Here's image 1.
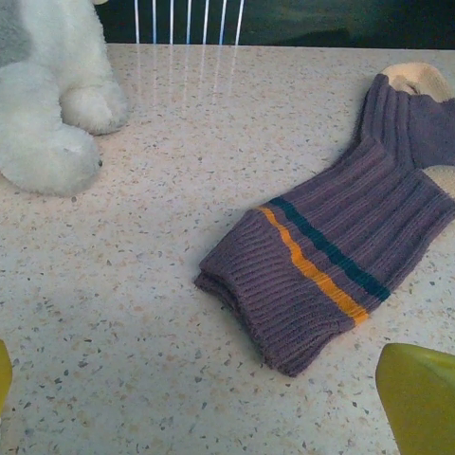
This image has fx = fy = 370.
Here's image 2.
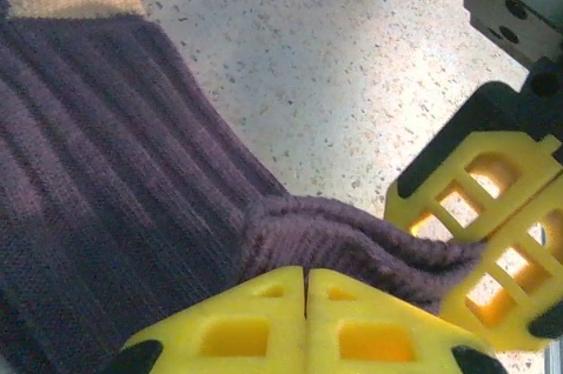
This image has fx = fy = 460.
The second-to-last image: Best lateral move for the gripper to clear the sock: left.
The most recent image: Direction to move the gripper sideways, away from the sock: right.
